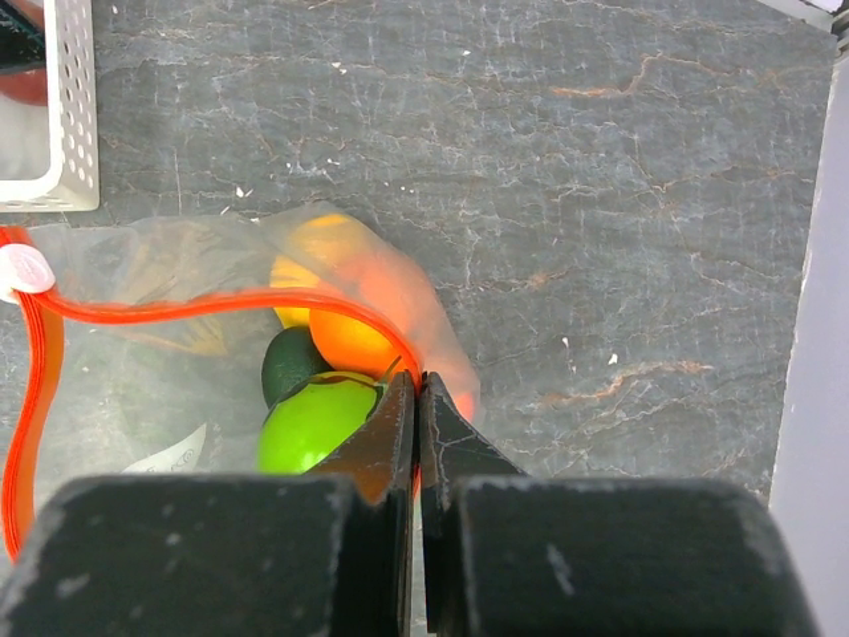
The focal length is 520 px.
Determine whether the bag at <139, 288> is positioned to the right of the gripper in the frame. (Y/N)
N

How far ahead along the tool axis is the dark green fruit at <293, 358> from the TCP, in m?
about 0.104 m

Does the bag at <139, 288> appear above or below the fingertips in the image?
above

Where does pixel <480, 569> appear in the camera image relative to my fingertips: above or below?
below

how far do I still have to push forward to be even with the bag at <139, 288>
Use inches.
about 6.7 in

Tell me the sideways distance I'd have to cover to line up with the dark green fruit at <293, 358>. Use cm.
left: 7.9 cm

